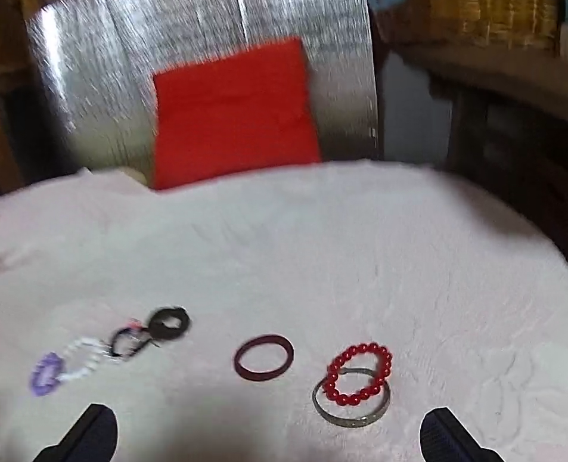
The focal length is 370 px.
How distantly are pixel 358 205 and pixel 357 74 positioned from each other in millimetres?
555

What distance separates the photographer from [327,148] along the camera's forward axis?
3.408ft

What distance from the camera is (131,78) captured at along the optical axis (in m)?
0.943

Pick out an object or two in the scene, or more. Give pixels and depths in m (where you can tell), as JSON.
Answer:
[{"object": "silver foil panel", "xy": [199, 30], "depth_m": 0.877}, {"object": "purple bead bracelet", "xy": [46, 374]}, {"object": "red bead bracelet", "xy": [359, 374]}, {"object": "metal bangle", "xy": [351, 406]}, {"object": "red cushion", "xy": [233, 110], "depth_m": 0.845}, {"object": "white bead bracelet", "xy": [83, 357]}]

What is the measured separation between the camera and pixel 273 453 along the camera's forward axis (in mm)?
222

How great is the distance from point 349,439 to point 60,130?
1.199m

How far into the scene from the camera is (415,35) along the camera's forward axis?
0.580 meters

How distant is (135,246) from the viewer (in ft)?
1.727

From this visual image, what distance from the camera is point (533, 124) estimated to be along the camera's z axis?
0.730 m

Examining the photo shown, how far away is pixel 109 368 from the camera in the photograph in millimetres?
308

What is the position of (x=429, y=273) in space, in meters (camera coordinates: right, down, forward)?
(0.161, 0.042, 0.381)

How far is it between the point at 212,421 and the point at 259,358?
0.073m

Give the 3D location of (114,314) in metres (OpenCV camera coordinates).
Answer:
(-0.194, 0.090, 0.380)

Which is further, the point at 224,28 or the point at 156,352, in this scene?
the point at 224,28

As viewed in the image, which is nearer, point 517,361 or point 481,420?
point 481,420

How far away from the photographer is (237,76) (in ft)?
2.851

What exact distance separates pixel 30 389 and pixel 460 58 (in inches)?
30.20

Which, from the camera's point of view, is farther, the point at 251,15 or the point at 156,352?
the point at 251,15
